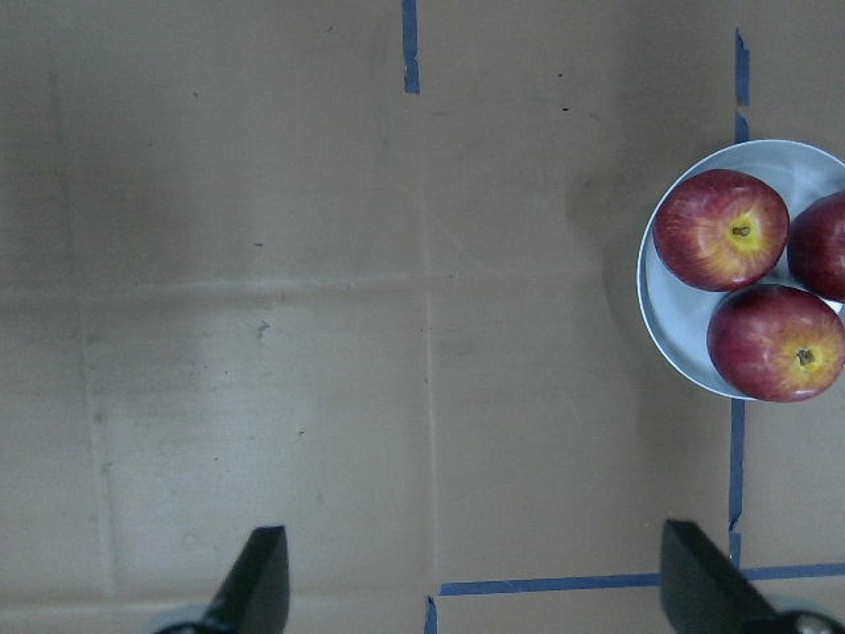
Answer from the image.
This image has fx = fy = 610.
Query: how far ahead of the gripper tips is the dark red apple seen at (816, 231) along its axis
(Unit: centimetres)
Result: ~24.4 cm
Query: Camera frame question: should the TCP go up or down to point at the dark red apple seen at (816, 231)?
Result: Up
Query: Checking alignment with the dark red apple seen at (816, 231): does the arm go left or right?
Result: Right
